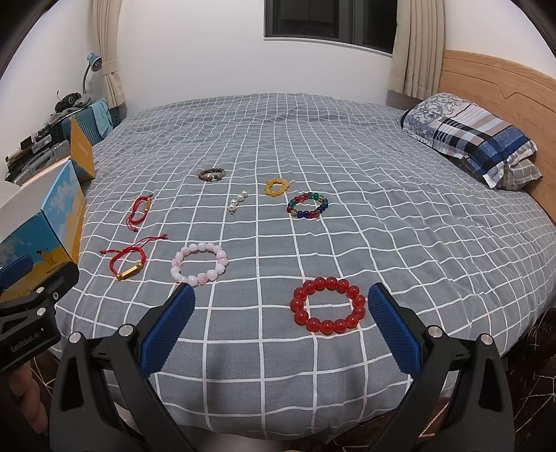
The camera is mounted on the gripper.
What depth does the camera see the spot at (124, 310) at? 17.5 cm
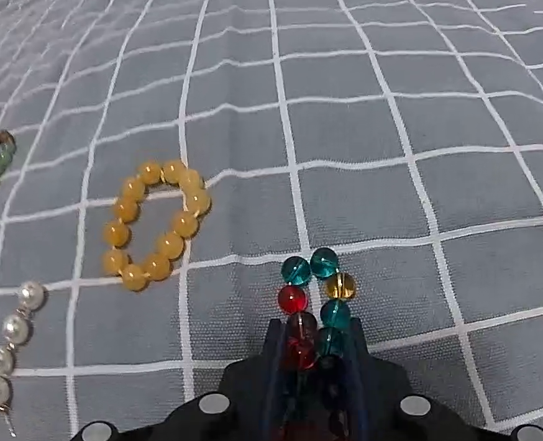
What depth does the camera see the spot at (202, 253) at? 13.9 cm
